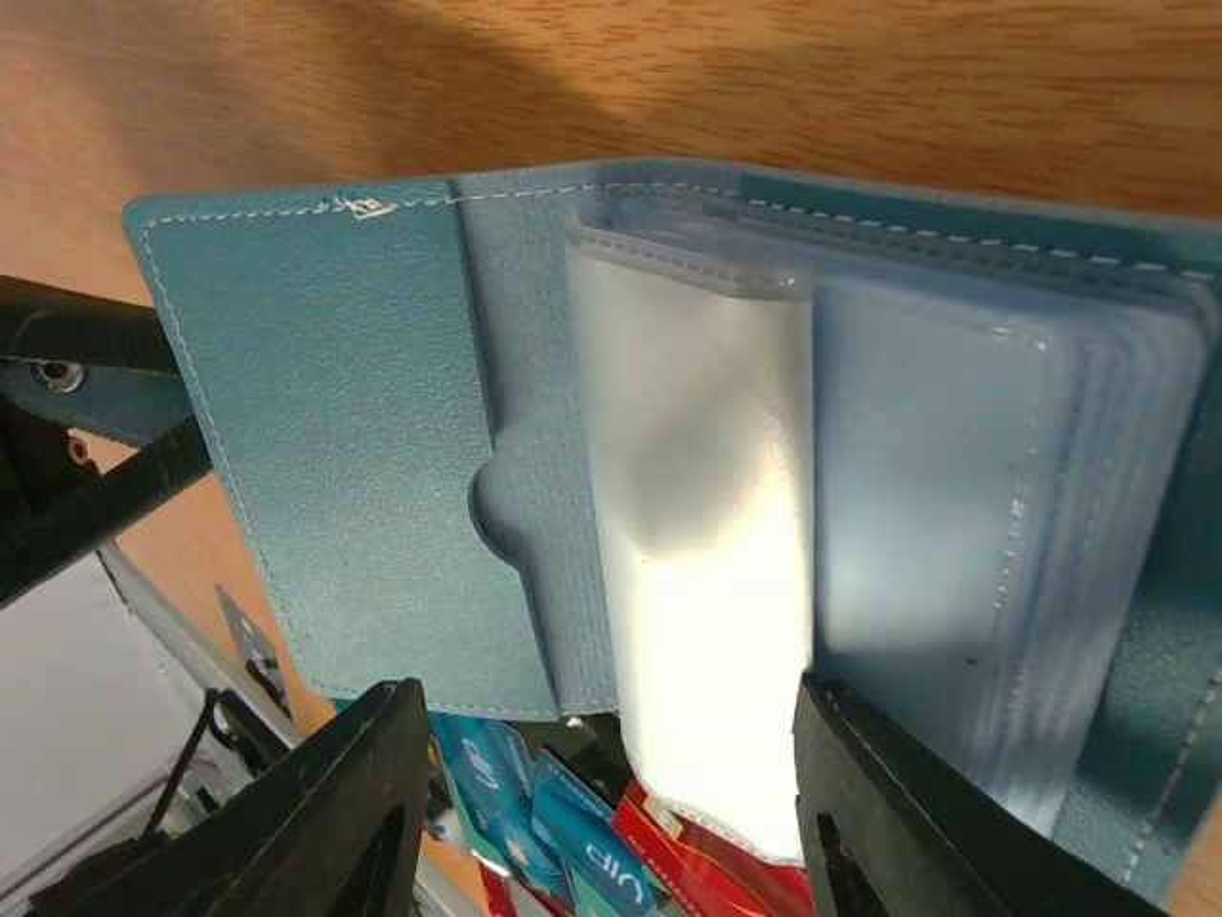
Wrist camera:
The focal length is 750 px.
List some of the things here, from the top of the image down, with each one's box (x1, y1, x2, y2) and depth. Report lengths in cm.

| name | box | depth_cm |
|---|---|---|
| teal leather card holder | [124, 160, 1222, 900] | 11.1 |
| red plastic packet | [615, 779, 813, 917] | 17.0 |

